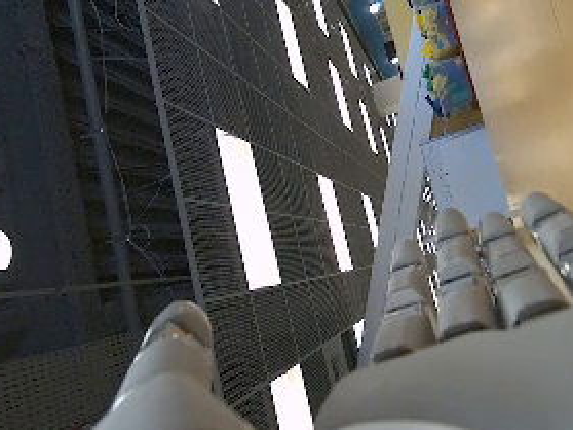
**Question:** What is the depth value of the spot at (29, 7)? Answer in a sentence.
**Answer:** The scene depth at the spot at (29, 7) is 2.65 m.

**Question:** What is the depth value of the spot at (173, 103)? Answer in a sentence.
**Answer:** The scene depth at the spot at (173, 103) is 2.93 m.

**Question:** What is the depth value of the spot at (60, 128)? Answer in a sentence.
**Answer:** The scene depth at the spot at (60, 128) is 2.57 m.

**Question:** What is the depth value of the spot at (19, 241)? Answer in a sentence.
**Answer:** The scene depth at the spot at (19, 241) is 2.33 m.

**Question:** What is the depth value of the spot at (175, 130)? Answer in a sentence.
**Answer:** The scene depth at the spot at (175, 130) is 2.89 m.

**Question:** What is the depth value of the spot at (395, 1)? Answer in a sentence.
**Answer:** The scene depth at the spot at (395, 1) is 4.91 m.

